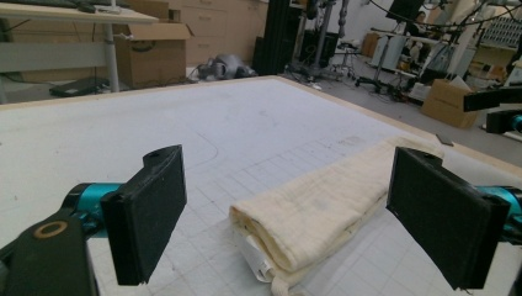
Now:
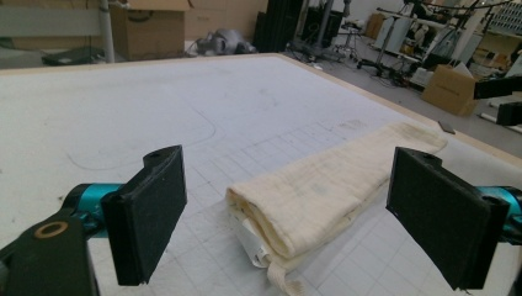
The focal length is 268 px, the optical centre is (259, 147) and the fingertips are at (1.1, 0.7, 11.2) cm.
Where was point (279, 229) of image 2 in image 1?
[281, 244]
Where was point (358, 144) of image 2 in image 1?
[357, 160]
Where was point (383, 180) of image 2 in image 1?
[382, 193]
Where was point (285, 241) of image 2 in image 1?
[287, 254]
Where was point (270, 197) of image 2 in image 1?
[271, 214]
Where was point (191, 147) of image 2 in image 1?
[194, 169]
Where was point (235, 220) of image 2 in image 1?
[239, 236]
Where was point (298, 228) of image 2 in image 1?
[300, 242]
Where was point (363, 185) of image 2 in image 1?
[363, 199]
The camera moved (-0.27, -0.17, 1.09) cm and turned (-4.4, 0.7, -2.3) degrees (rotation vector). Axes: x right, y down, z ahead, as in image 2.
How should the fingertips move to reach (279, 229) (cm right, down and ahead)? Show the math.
In image 1: (281, 244)
Lens distortion: small
Corrected for the turn = (281, 244) rotated by (4.4, -0.7, 2.3) degrees = (274, 222)
Shift in y = 222 - 229 = -7 px, too small to triangulate
Depth: about 17.0 cm
Right of the camera = (x - centre x) * depth / focal length = (279 - 259) * 17.0 / 268 = 1.3 cm
Down from the camera = (y - centre y) * depth / focal length = (229 - 147) * 17.0 / 268 = 5.2 cm
From the fingertips = (right, down, depth) - fingertips = (1.3, 5.2, 17.0) - (1.1, 0.7, 11.2) = (0.2, 4.5, 5.8) cm
Would closing now pinch that exact spot? no
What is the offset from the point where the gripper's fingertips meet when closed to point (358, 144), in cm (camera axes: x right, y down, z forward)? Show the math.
In image 1: (357, 160)
Lens distortion: small
Corrected for the turn = (357, 160) rotated by (4.4, -0.7, 2.3) degrees = (353, 143)
Shift in x = 353 - 358 = -5 px, too small to triangulate
Depth: about 31.0 cm
Right of the camera = (x - centre x) * depth / focal length = (358 - 259) * 31.0 / 268 = 11.5 cm
Down from the camera = (y - centre y) * depth / focal length = (144 - 147) * 31.0 / 268 = -0.3 cm
From the fingertips = (right, down, depth) - fingertips = (11.5, -0.3, 31.0) - (1.1, 0.7, 11.2) = (10.4, -1.0, 19.8) cm
Would closing now pinch that exact spot? no
